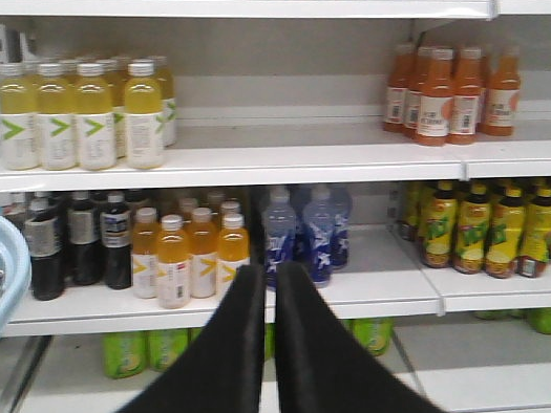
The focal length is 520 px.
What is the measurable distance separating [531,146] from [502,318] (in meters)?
0.551

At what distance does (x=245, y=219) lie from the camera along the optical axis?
1.169 metres

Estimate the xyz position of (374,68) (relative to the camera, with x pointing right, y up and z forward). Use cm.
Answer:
(23.5, 33.0, 122.7)

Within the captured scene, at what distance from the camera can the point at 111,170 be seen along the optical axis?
94.3 cm

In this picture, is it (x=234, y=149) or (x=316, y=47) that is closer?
(x=234, y=149)

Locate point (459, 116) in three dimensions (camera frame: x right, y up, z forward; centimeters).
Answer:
(38.5, 18.9, 109.2)

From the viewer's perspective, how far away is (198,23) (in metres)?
1.122

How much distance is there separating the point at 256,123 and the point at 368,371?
118.6cm

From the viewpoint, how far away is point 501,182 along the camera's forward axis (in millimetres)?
1166

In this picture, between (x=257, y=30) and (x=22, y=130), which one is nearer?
(x=22, y=130)

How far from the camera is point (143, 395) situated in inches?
2.70

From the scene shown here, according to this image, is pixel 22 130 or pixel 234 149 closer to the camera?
pixel 22 130

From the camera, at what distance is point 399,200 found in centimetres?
135.1

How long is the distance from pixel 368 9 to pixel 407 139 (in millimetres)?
361

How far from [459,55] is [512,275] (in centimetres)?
51.1

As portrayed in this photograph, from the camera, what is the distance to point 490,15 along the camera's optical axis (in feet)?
2.929

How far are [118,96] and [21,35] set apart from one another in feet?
1.106

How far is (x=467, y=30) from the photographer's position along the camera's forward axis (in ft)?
3.905

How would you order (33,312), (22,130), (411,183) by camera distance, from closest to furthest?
(22,130) → (33,312) → (411,183)

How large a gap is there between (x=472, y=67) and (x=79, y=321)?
0.950 metres

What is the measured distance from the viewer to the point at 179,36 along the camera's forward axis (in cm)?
113.3

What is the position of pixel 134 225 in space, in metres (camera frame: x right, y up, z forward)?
(-0.291, -0.040, 1.073)

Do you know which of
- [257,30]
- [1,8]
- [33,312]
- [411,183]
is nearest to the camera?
[1,8]
